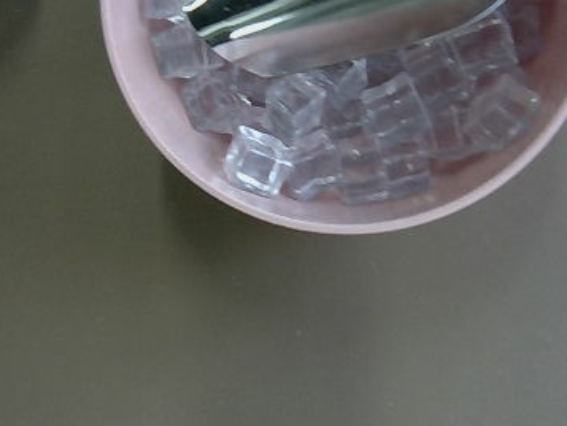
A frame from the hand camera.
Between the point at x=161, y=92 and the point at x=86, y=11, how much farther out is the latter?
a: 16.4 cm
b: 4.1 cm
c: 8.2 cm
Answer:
c
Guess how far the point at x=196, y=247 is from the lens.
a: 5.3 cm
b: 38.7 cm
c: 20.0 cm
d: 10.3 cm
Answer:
b
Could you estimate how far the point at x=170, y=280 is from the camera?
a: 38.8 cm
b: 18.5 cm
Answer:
a
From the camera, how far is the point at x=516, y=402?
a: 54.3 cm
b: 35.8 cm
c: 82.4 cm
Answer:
b
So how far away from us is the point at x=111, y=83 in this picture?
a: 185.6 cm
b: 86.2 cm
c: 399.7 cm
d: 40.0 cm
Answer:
d
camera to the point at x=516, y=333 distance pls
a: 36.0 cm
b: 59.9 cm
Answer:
a
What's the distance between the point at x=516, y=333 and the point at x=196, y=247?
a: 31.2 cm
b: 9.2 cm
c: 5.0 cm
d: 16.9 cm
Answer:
d
